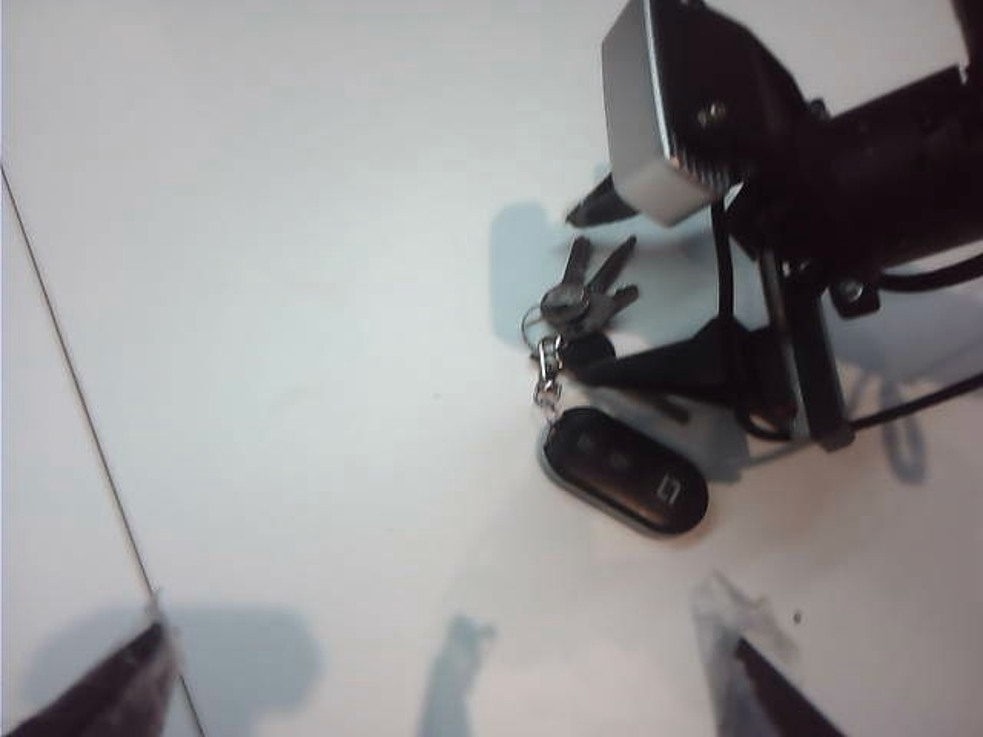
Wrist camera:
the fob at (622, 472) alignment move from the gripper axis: right 5.4 centimetres / down 8.6 centimetres
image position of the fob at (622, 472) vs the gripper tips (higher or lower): higher
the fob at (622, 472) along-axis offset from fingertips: 15.3 centimetres
